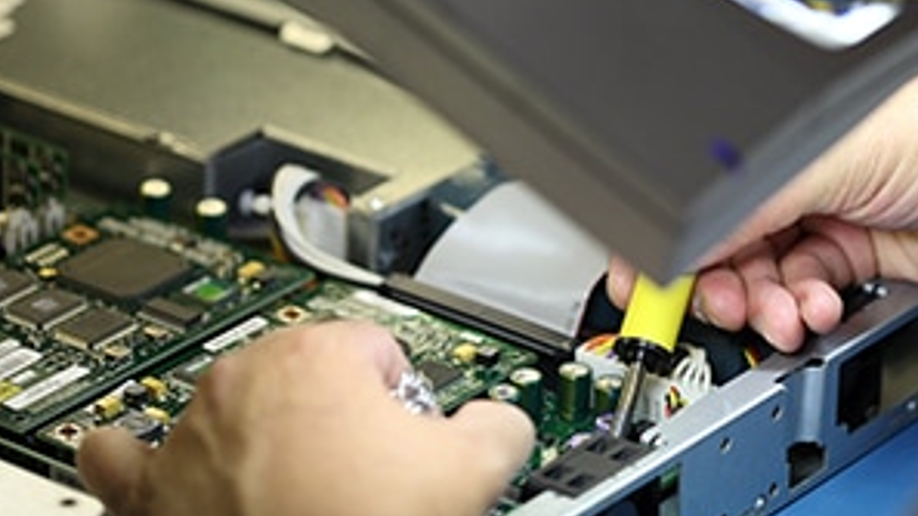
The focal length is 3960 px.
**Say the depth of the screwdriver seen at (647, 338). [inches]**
50.5 inches

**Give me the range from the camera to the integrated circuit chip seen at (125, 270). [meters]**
1.317 meters

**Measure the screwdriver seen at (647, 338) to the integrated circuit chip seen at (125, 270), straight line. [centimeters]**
17.9 centimeters

